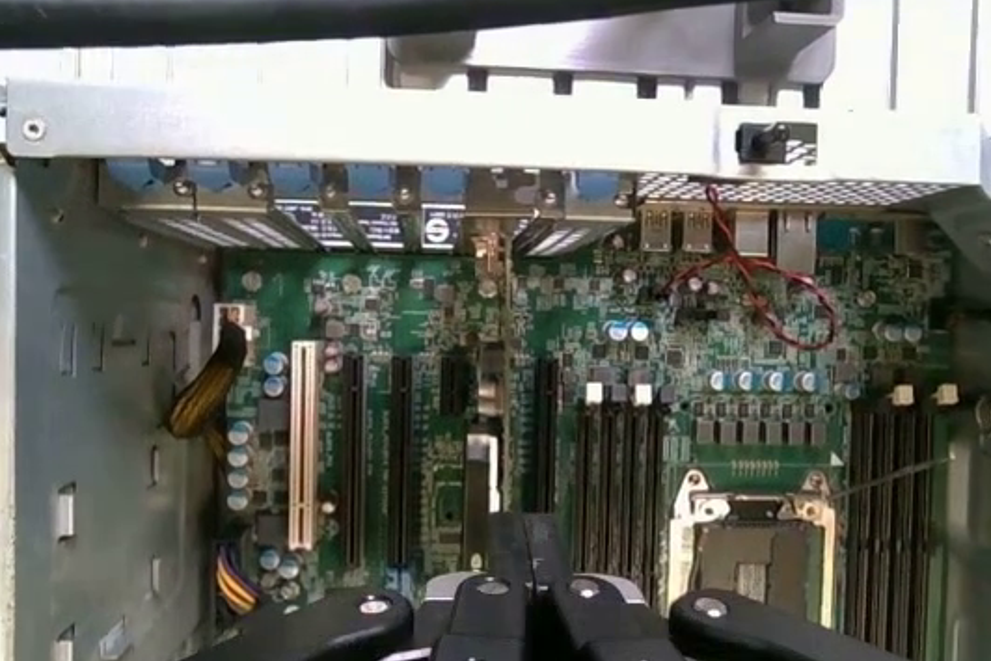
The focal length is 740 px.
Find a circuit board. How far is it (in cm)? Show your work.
Position in the image: (580, 336)
Opposite edges: (232, 439), (922, 400)
Apparent span = sqrt((922 - 232)**2 + (439 - 400)**2) = 691 px
Physical span ~ 29.7 cm
Depth = focal length * physical span / apparent span = 740 * 29.7 / 691 = 31.8 cm
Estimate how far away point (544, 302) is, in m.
0.32
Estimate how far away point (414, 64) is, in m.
0.33
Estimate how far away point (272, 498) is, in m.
0.31
